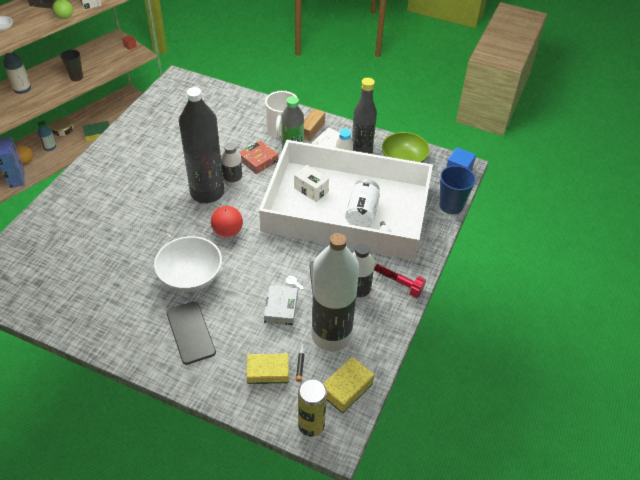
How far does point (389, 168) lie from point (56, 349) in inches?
35.64

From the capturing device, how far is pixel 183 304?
1564 millimetres

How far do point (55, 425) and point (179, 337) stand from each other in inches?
32.43

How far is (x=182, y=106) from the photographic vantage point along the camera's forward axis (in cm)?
203.6

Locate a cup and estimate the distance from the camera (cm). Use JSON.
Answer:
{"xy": [453, 196], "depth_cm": 171.8}

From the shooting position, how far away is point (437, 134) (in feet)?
9.849

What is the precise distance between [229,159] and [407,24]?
2115 mm

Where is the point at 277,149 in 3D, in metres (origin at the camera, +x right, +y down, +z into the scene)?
(-0.116, -0.246, 1.923)

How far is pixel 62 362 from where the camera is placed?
222.5cm

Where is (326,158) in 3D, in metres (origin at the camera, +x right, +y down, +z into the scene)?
(0.017, -0.212, 1.844)

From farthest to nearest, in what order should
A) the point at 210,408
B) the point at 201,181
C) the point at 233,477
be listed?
the point at 233,477, the point at 201,181, the point at 210,408

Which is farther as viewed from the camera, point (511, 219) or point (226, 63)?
point (226, 63)

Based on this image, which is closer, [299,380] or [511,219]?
[299,380]

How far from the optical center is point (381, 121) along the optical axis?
3.050 metres

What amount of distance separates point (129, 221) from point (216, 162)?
0.858 feet

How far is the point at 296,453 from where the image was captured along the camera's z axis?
53.14 inches

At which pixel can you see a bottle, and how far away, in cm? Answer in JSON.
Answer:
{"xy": [231, 165], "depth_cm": 176.9}

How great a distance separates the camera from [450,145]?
2.957 meters

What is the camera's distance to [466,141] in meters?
2.977
